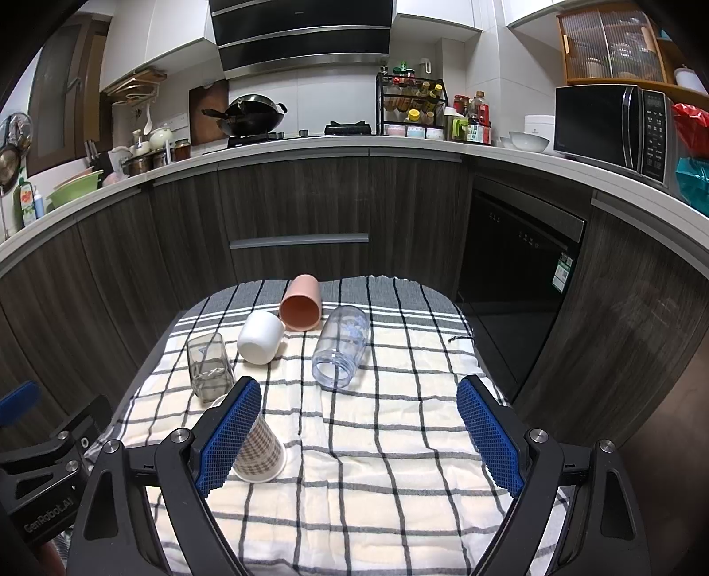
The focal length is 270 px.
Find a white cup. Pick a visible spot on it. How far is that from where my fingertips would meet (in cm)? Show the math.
Where the fingertips would meet: at (360, 378), depth ≈ 12.9 cm
White cup: at (262, 332), depth ≈ 38.8 cm
Forward = object depth - fingertip depth = 38.8 - 12.9 = 25.9 cm
Right of the fingertips ≈ -14.4 cm
Down from the fingertips ≈ 0.7 cm
Distance = sqrt(forward^2 + right^2 + down^2) = sqrt(25.9^2 + (-14.4)^2 + 0.7^2) = 29.6 cm
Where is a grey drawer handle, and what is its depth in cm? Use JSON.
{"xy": [358, 236], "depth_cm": 106.6}
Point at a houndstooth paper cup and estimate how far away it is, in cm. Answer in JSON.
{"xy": [259, 461], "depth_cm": 23.4}
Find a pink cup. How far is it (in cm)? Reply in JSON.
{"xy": [301, 305], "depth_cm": 48.3}
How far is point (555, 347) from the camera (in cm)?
51.8
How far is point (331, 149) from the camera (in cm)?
86.9
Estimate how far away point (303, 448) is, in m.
0.288
